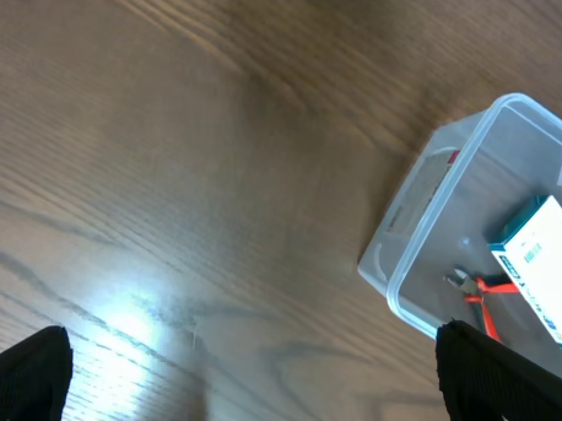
the pliers at (x=470, y=286) left-right relation to gripper: right
gripper approach distance the pliers at (x=470, y=286): 0.242 meters
fingers to the container at (x=506, y=156) forward along the gripper's axis: 0.297 meters
the container at (x=506, y=156) left or right of hand: right
